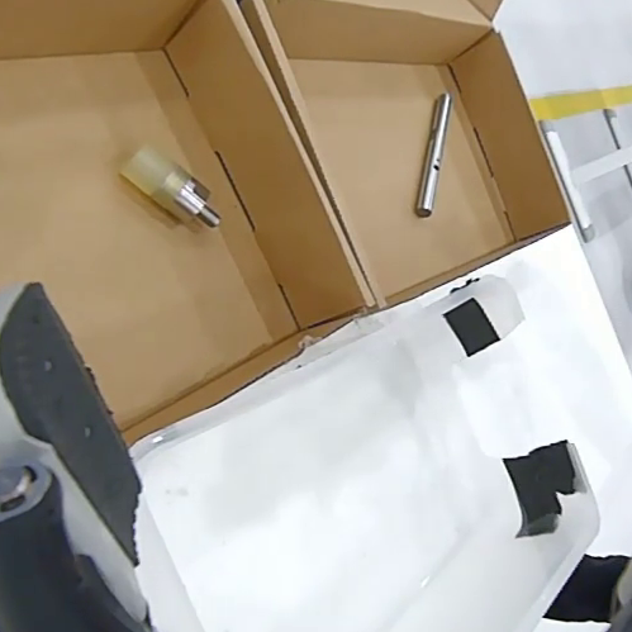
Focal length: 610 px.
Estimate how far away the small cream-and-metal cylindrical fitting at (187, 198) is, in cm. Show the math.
Actual size ≈ 6.0 cm
Edge pixels: (129, 159), (219, 221)
Size in the image = sqrt((219 - 129)^2 + (221 - 159)^2) = 109 px
Depth = focal length * actual size / size in the image = 610 * 6.0 / 109 = 33.6 cm
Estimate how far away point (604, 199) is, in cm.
240.1
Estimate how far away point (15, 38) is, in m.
0.303
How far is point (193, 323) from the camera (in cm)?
34.9
